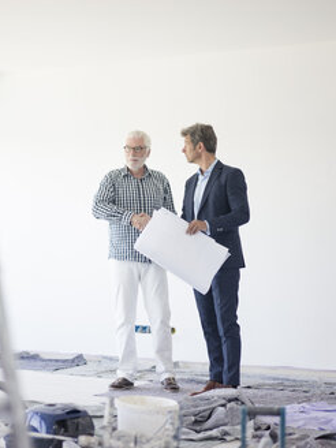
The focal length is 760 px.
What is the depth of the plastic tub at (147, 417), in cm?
228.3
